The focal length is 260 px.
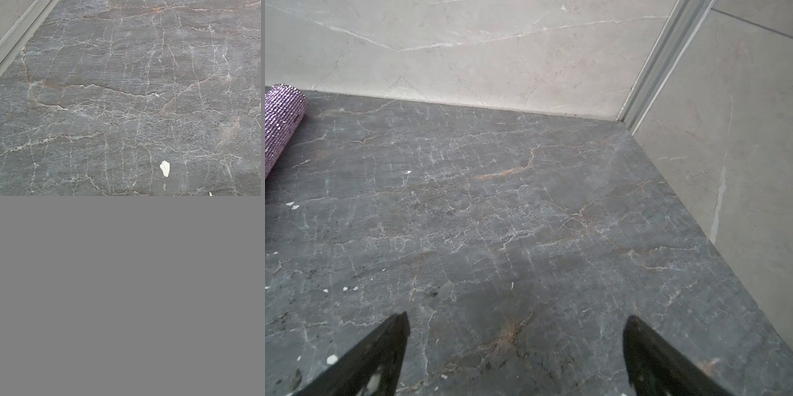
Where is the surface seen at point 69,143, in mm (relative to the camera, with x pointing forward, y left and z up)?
(199, 38, -29)

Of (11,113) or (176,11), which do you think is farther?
(176,11)

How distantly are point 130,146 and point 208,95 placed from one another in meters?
0.067

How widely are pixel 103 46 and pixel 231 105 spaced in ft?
0.411

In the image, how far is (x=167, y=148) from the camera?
17.7cm

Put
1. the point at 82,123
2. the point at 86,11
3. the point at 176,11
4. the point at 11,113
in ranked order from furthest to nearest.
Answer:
the point at 86,11 > the point at 176,11 > the point at 11,113 > the point at 82,123

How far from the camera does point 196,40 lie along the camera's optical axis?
0.231m

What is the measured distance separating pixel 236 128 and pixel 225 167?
0.097 feet

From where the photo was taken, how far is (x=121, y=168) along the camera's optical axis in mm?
178

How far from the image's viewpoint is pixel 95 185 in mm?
176

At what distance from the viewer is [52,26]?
282 millimetres

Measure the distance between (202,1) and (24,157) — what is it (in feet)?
0.654

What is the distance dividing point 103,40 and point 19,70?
0.228 feet

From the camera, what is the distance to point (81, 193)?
0.175 metres

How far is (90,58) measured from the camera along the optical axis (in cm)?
24.5

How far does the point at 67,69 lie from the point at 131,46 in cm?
5.4

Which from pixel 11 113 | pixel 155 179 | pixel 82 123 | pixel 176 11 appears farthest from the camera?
pixel 176 11

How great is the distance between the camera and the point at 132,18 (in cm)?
26.6

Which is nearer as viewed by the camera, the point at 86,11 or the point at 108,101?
the point at 108,101

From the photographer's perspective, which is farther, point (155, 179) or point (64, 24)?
point (64, 24)

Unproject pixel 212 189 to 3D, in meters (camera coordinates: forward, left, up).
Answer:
(0.152, -0.049, -0.053)

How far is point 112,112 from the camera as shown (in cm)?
20.6

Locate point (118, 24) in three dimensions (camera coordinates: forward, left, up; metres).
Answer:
(0.265, 0.008, 0.064)
